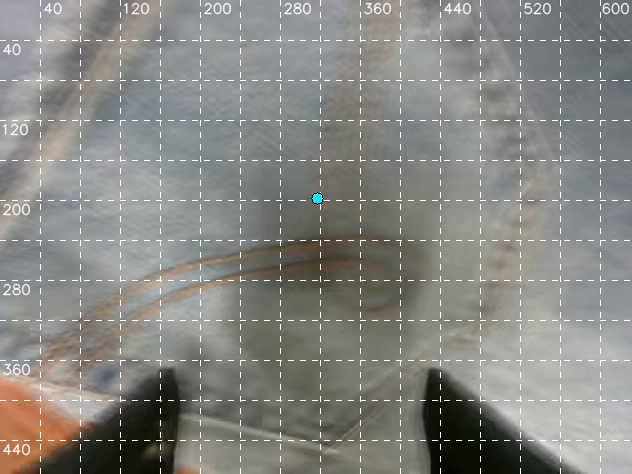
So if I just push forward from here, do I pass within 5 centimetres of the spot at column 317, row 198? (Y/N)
Y.

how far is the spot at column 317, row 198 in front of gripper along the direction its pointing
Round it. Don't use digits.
Five centimetres.

